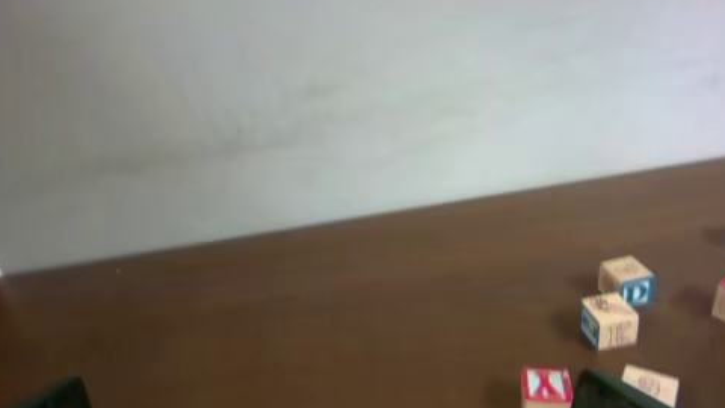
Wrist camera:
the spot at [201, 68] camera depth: 56.3 cm
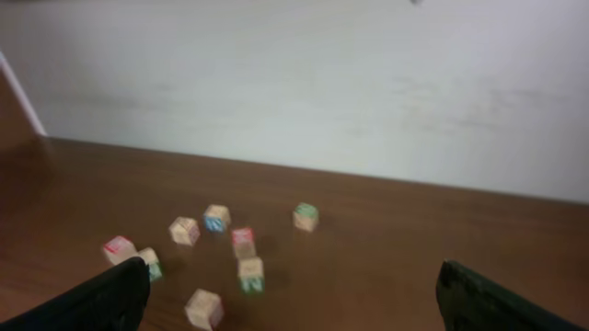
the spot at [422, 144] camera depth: 56.9 cm
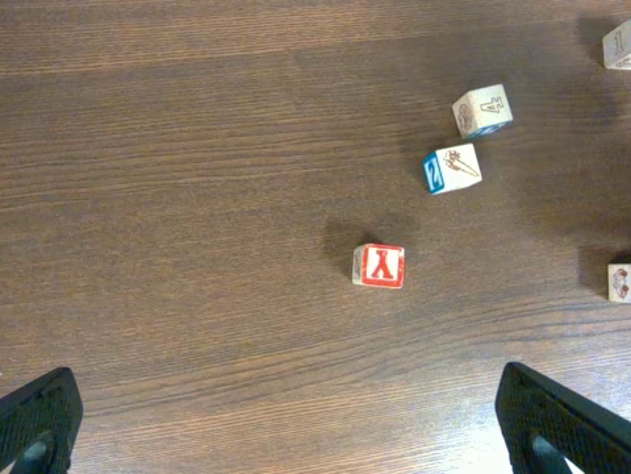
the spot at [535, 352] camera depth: 35.7 cm
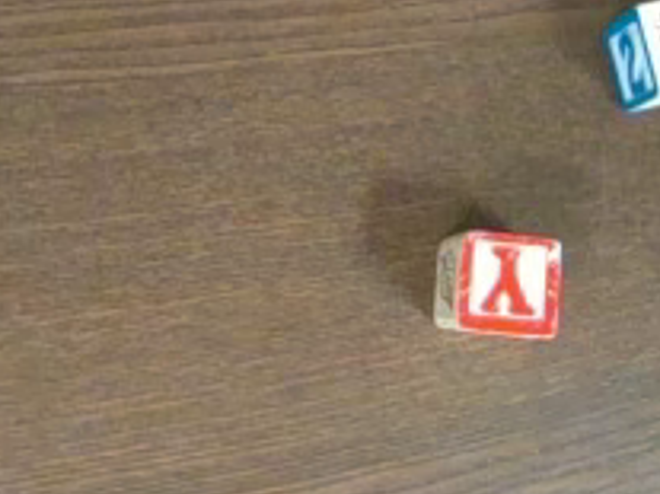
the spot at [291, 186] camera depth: 34.1 cm
